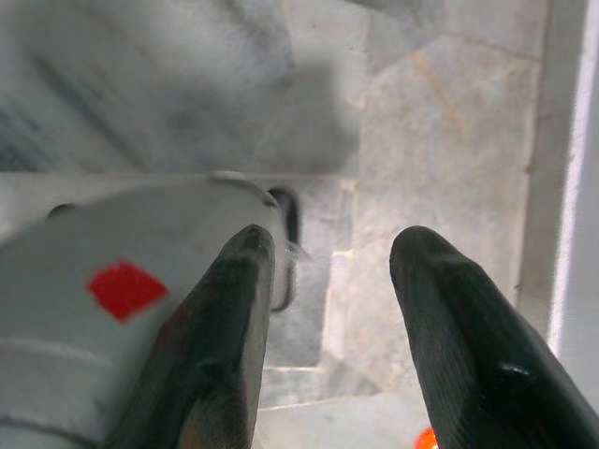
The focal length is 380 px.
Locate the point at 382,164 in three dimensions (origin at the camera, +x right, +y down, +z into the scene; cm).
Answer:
(13.8, -8.7, 61.9)

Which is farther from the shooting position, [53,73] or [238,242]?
[53,73]

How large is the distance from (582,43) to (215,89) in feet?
1.78

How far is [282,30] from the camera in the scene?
59.8cm

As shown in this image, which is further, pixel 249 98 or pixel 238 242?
pixel 249 98

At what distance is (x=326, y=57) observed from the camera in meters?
0.60

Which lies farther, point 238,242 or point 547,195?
point 547,195

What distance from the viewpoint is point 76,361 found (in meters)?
0.09

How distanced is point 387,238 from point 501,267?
0.655 ft

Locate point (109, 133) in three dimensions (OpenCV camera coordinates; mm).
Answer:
(-298, -134, 605)

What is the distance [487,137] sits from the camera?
619 mm

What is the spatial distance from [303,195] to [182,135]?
0.709 ft

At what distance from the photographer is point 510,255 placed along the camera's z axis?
2.084 ft

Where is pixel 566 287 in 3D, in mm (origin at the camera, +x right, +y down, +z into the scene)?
(396, 103, 556)

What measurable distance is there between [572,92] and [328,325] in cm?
51.4

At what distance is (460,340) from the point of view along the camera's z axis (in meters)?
0.06

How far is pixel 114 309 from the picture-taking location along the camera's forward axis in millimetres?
97

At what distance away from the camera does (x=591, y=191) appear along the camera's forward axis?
52.6cm

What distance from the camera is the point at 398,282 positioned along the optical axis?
9.7 centimetres

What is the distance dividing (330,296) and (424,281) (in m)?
0.57

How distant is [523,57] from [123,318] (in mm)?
716
